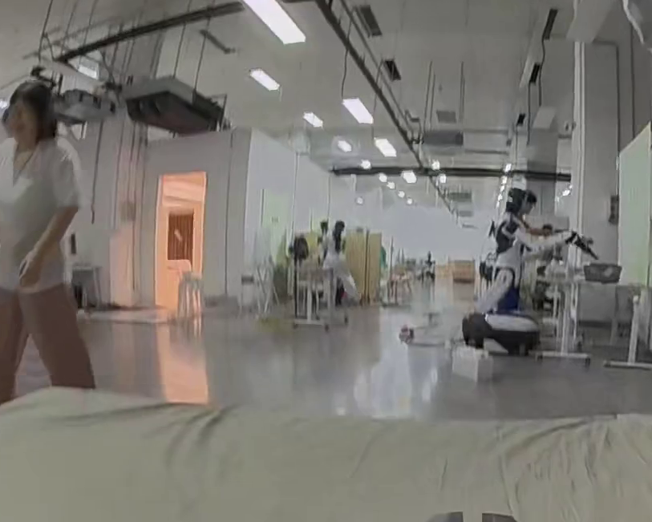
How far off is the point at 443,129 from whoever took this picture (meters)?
7.87

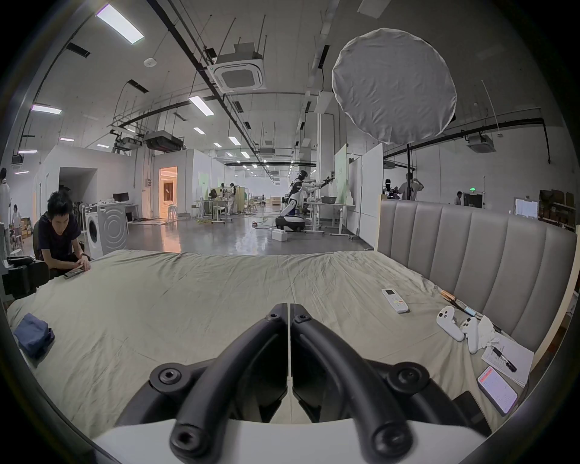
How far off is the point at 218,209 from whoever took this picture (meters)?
5.87

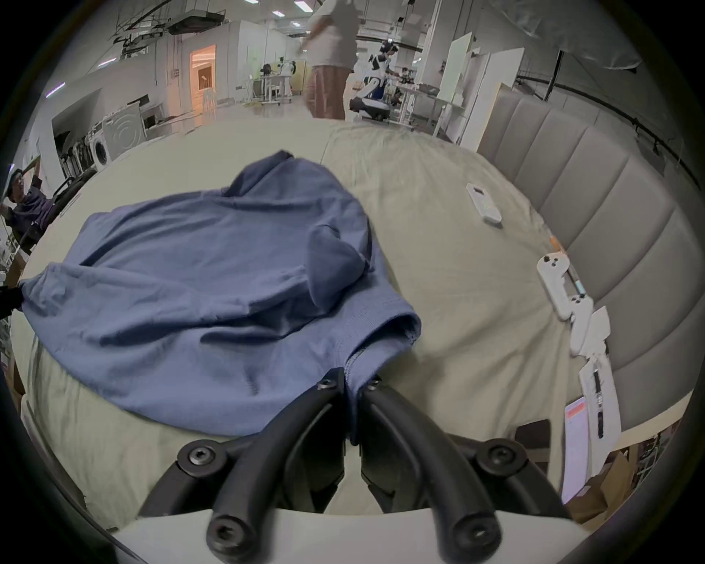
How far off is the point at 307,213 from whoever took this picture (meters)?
0.25

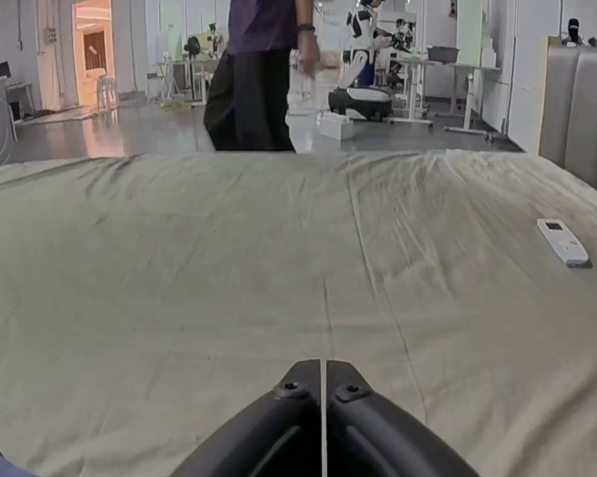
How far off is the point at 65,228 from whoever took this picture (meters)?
0.62

